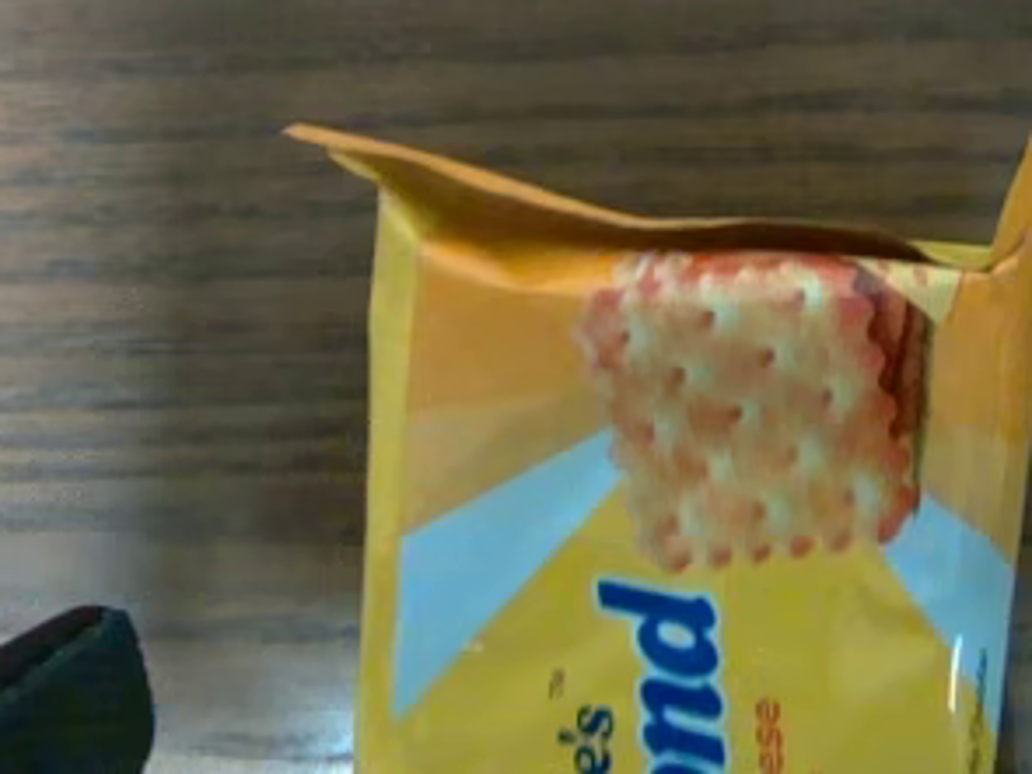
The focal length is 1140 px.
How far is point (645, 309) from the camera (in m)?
0.084
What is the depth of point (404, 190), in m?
0.092
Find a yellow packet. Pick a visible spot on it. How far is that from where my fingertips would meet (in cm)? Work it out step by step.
Where the fingertips would meet: pixel (651, 673), depth ≈ 9.5 cm
Yellow packet: pixel (697, 422), depth ≈ 8.4 cm
Ahead = object depth − fingertip depth = 8.4 − 9.5 = -1.1 cm
Right of the fingertips ≈ 0.4 cm
Down from the fingertips ≈ -2.3 cm
Straight-line distance = √(ahead² + right² + down²) = √((-1.1)² + 0.4² + (-2.3)²) = 2.6 cm
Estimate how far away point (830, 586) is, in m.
0.083
